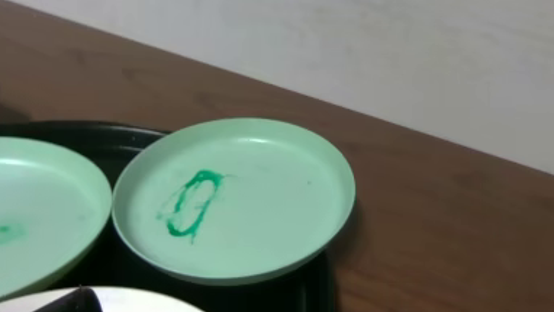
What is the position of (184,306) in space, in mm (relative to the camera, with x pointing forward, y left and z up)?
(274, 51, -86)

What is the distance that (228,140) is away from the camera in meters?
0.433

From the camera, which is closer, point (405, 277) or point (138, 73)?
point (405, 277)

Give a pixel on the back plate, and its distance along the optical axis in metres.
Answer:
[234,200], 0.383 metres

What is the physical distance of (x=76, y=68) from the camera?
613 millimetres

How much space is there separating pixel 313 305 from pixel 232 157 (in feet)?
0.519

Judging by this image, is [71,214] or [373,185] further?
[373,185]

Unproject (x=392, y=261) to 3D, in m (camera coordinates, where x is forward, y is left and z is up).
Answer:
(0.373, -0.094, -0.086)

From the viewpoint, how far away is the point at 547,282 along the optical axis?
0.372m

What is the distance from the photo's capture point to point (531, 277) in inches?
14.76

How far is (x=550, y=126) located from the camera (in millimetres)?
526

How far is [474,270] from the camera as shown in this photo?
37.4 cm

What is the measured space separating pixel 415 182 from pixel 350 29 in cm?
21.5

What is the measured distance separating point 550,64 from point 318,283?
1.251 ft

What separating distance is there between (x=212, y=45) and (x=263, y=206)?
363mm

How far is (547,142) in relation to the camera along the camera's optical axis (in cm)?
53.5

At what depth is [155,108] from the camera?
549mm

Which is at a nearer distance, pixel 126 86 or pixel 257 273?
pixel 257 273
